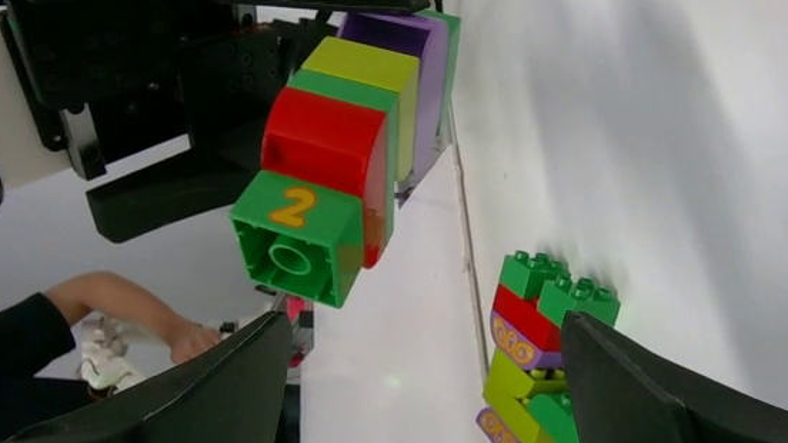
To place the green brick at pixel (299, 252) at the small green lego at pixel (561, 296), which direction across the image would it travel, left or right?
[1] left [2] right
[2] right
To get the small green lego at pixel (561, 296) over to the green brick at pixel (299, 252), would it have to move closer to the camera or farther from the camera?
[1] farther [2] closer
[2] closer
